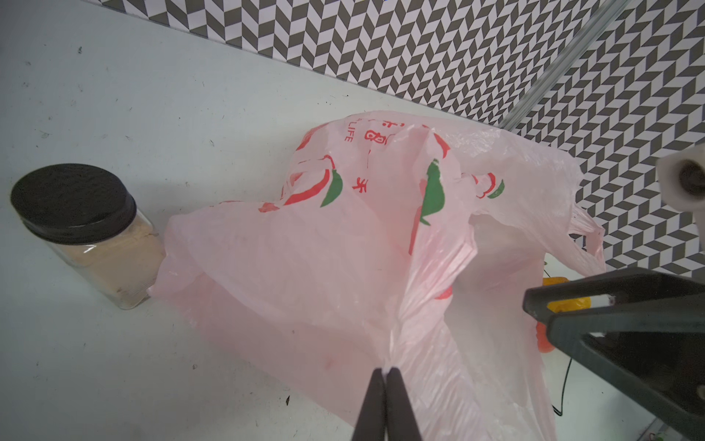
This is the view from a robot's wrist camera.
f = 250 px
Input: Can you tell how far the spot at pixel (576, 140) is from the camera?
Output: Approximately 64.2 centimetres.
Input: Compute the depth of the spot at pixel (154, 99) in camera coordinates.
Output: Approximately 30.5 centimetres.
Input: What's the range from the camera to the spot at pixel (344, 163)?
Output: Approximately 18.2 centimetres.
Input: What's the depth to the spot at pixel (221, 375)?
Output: Approximately 20.7 centimetres.
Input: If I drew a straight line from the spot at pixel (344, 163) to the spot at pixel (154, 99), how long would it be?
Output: Approximately 30.2 centimetres.
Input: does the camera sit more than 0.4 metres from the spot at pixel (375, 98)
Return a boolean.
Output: True
